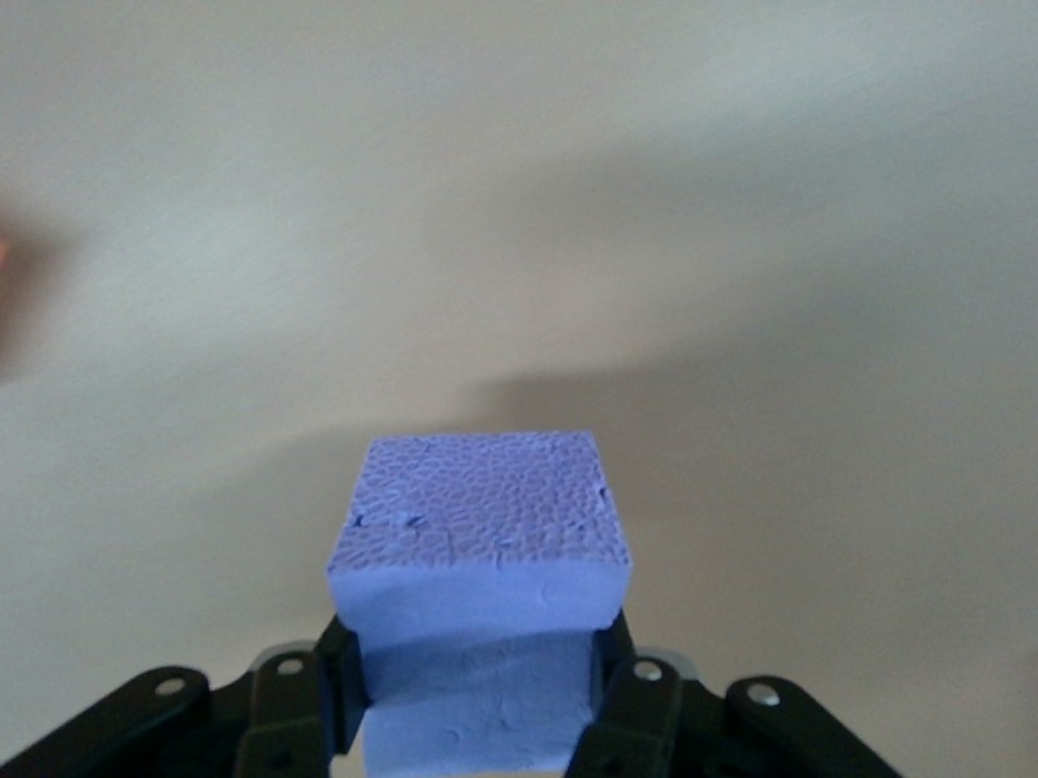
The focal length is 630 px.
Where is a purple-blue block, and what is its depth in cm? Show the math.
Location: (480, 551)
Endpoints: (337, 609), (623, 596)
Span in pixels = √((623 − 337)² + (609 − 596)²) = 286 px
Actual span ≈ 5.8 cm
Depth = focal length × actual span ÷ span in pixels = 630 × 5.8 ÷ 286 = 12.8 cm
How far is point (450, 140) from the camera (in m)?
0.220
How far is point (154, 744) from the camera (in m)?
0.097
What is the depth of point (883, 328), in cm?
24.7
